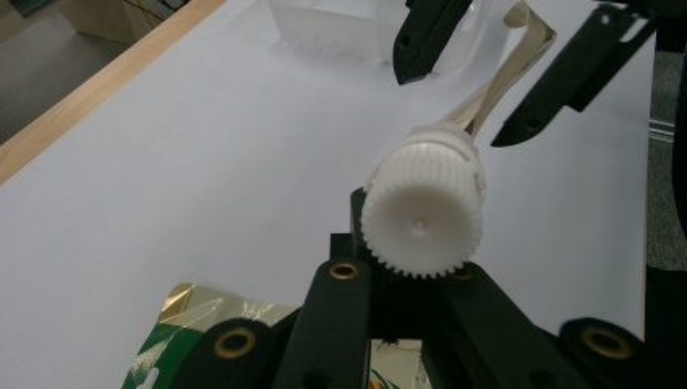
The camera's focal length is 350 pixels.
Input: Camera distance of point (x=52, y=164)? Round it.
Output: 33 centimetres
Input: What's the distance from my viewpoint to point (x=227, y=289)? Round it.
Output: 24 centimetres
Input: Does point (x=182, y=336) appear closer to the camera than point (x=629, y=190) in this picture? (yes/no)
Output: yes
